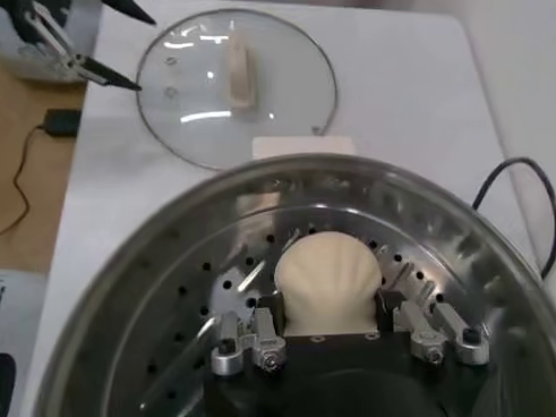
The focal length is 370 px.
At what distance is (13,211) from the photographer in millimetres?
1216

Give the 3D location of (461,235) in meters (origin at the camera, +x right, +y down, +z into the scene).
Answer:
(0.129, 0.019, 0.251)

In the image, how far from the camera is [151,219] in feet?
0.752

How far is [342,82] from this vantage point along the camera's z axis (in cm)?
55.2

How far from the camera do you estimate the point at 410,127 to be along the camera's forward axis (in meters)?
0.531

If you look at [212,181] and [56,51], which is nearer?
[212,181]

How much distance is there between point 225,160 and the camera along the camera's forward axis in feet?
1.592

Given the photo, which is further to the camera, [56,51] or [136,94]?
[136,94]

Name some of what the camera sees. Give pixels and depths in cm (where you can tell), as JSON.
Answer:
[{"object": "perforated floor", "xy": [180, 329], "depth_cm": 27.3}, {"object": "baozi", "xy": [327, 273]}]

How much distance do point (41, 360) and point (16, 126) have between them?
4.019 feet

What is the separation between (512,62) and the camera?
0.513m

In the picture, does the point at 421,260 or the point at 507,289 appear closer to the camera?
the point at 507,289

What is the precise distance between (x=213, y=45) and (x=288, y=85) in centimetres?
12.6

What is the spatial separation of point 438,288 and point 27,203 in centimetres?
131.2

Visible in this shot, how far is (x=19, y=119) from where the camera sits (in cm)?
135.8

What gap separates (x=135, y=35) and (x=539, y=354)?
0.614 metres

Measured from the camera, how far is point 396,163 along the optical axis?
50.7 centimetres

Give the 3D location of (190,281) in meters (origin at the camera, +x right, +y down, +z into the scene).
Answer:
(-0.065, 0.055, 0.286)
